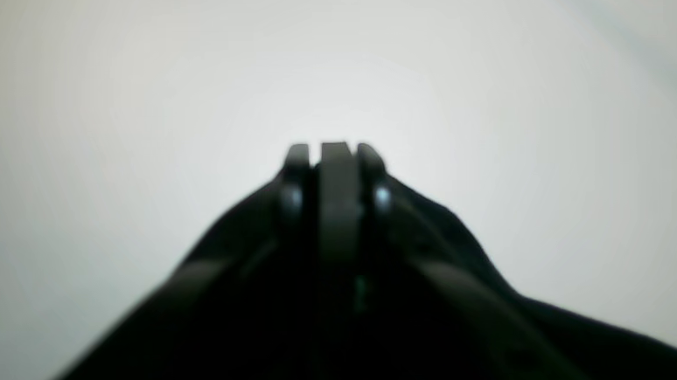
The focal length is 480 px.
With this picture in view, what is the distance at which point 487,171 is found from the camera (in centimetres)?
20.4

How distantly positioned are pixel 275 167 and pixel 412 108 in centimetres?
6.7

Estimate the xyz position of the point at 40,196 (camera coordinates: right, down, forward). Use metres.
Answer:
(-0.115, 0.003, 0.179)

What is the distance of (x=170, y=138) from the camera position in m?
0.196

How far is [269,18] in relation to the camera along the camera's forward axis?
22.9 cm

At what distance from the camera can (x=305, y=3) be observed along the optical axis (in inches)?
9.24

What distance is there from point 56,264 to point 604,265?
210 millimetres

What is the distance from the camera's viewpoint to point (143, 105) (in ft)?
0.661

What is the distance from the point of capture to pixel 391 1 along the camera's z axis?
24.1cm

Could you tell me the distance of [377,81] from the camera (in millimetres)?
219

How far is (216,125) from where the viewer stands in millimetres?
201

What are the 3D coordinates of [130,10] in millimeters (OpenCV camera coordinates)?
(-98, -85, 223)

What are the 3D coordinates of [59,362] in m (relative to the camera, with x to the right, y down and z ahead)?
(-0.095, 0.059, 0.155)

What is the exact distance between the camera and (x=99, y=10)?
22.1 cm

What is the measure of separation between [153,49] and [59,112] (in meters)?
0.049

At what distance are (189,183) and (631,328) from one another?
0.588 ft

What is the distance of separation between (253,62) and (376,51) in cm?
5.8

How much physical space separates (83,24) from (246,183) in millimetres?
113
